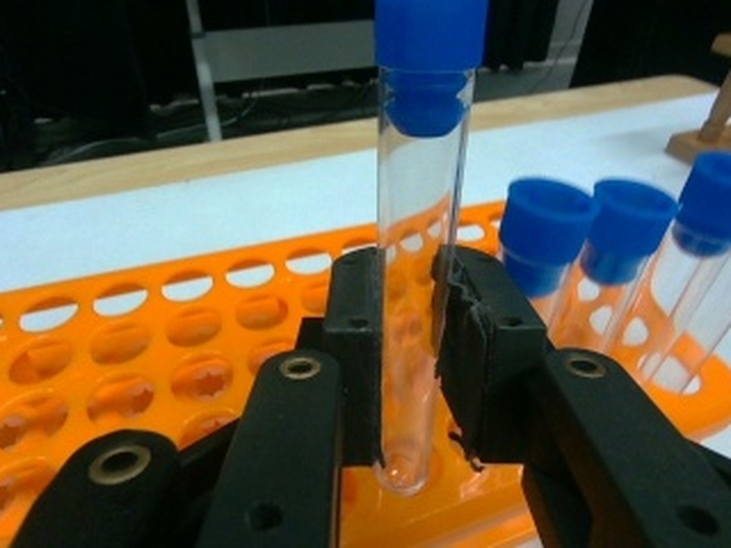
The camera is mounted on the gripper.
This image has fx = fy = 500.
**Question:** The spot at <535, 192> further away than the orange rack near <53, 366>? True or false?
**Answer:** false

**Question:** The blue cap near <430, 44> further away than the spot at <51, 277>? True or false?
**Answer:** false

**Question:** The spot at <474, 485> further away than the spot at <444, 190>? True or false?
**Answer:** true

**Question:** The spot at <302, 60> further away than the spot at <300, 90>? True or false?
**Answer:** false

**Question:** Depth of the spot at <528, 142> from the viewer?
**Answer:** The z-distance from the camera to the spot at <528, 142> is 39.3 cm.

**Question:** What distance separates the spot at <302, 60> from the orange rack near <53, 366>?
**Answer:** The segment joining the spot at <302, 60> and the orange rack near <53, 366> has a length of 166.3 cm.

